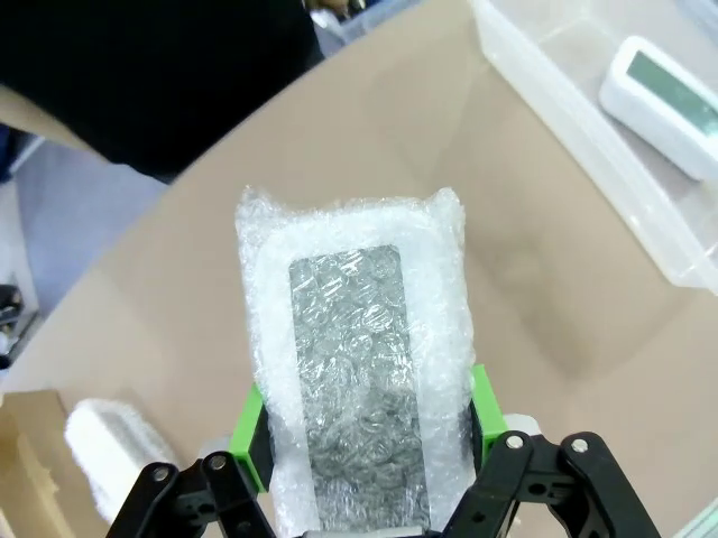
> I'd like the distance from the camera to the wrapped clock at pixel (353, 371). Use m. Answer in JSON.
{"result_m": 0.127}
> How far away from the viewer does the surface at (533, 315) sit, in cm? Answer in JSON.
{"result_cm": 31.0}
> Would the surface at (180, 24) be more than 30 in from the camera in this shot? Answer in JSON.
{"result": false}
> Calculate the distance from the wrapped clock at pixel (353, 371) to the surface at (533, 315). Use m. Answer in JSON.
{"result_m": 0.232}
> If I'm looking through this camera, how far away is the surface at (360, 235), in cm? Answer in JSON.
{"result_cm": 13.2}
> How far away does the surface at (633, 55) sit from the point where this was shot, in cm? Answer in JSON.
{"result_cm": 26.2}
